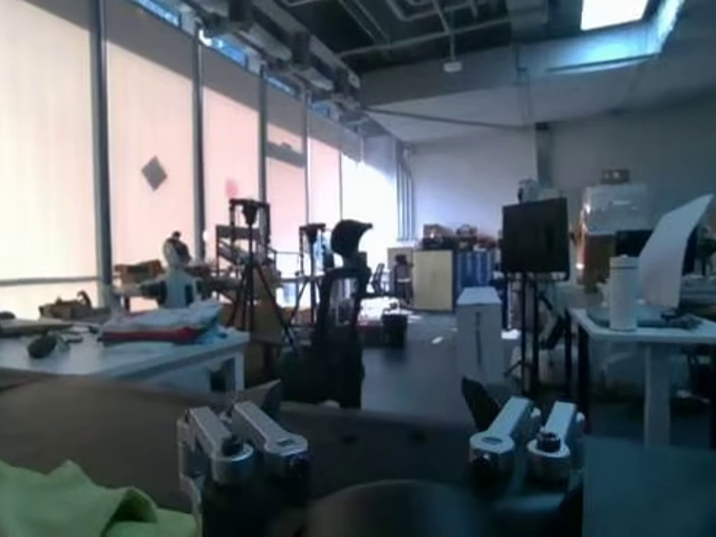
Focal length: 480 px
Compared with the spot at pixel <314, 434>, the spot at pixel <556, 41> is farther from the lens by 5.37 m.
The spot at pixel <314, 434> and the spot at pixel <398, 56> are 7.14 m apart.
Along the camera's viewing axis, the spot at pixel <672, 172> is 6.92 m out.
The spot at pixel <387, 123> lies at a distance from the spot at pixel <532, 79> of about 2.42 m.
